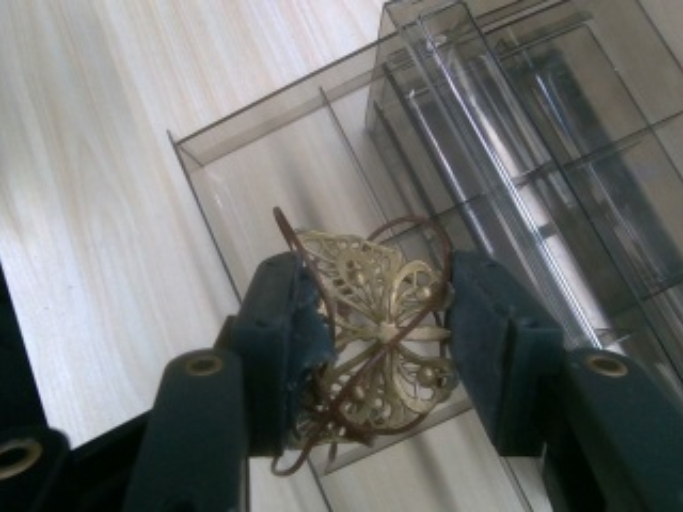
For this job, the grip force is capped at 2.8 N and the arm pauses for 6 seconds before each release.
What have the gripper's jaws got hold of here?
A gold-coloured filigree ornament with brown loops
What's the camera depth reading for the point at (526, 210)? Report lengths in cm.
16.5
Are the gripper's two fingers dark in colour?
Yes, both of the gripper's fingers are dark.
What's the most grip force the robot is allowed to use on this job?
2.8 N
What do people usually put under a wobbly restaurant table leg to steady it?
A folded napkin or piece of card
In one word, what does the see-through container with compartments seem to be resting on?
Table
